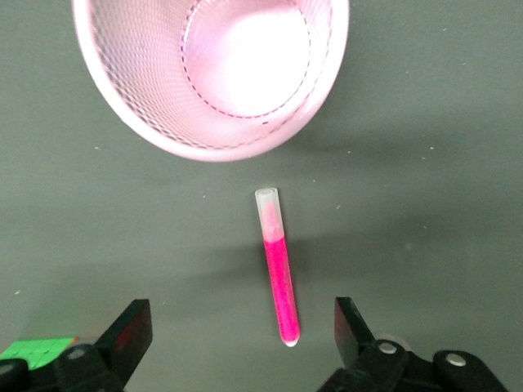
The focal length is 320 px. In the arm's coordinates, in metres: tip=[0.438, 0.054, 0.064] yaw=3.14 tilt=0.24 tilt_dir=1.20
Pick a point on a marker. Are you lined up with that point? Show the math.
Marker: at (279, 269)
Where the gripper would land: (259, 250)
Offset right in the image ≈ 0.015 m
Offset up in the image ≈ -0.012 m
Image right, in the arm's axes = (cos(yaw), sin(yaw)) = (cos(3.14), sin(3.14)) = (-1.000, 0.002)
Image up, in the arm's axes = (-sin(yaw), cos(yaw)) = (-0.002, -1.000)
Move = offset right × image right + offset up × image up = 0.015 × (-1.000, 0.002) + (-0.012) × (-0.002, -1.000) = (-0.015, 0.012) m
Goal = tip + move = (0.438, 0.054) + (-0.015, 0.012) = (0.423, 0.066) m
Length of the move = √((-0.015)² + 0.012²) = 0.019 m
Lined up (within 0.02 m)? 0.019 < 0.02, so yes
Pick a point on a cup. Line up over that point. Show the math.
Cup: at (131, 90)
Where the gripper would land: (259, 250)
Offset right in the image ≈ -0.037 m
Offset up in the image ≈ 0.113 m
Image right, in the arm's axes = (cos(yaw), sin(yaw)) = (cos(3.14), sin(3.14)) = (-1.000, 0.002)
Image up, in the arm's axes = (-sin(yaw), cos(yaw)) = (-0.002, -1.000)
Move = offset right × image right + offset up × image up = -0.037 × (-1.000, 0.002) + 0.113 × (-0.002, -1.000) = (0.037, -0.113) m
Goal = tip + move = (0.438, 0.054) + (0.037, -0.113) = (0.475, -0.059) m
Length of the move = √(0.037² + (-0.113)²) = 0.119 m
Lined up before moving (within 0.02 m)? 0.119 ≥ 0.02, so no
